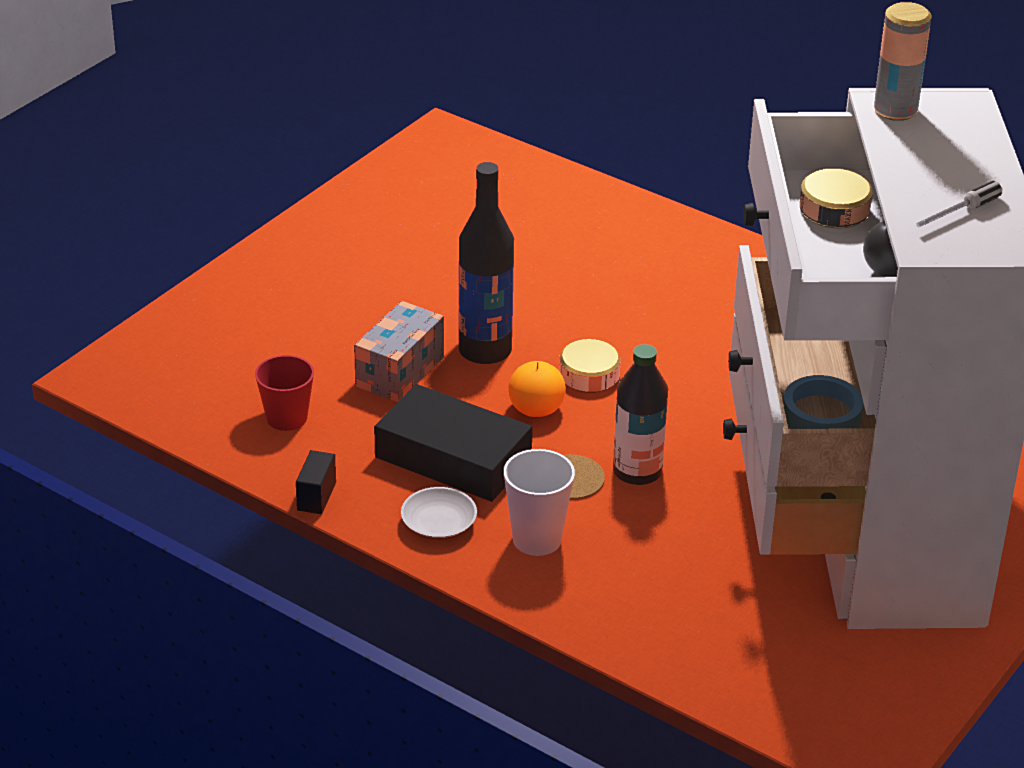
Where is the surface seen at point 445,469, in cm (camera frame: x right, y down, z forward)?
(-8.7, 11.2, 306.3)

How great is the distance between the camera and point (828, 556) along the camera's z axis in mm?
2943

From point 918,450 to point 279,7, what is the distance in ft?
11.803

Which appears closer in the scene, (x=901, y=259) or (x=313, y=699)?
(x=901, y=259)

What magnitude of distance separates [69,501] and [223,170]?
2.623 meters

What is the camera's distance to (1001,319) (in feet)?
8.504

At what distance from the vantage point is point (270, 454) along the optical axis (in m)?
3.122

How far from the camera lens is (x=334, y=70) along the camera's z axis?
18.808 ft

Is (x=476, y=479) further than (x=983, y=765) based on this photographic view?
No

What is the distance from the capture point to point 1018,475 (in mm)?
3114

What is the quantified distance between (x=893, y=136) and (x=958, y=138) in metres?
0.076

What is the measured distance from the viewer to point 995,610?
290.5 centimetres

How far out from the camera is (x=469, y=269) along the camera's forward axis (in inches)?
125.93

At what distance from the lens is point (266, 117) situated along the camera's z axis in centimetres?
555.3

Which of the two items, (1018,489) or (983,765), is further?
(983,765)

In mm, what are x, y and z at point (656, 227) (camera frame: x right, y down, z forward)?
(220, -238, 3568)

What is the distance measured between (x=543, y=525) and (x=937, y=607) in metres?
0.495
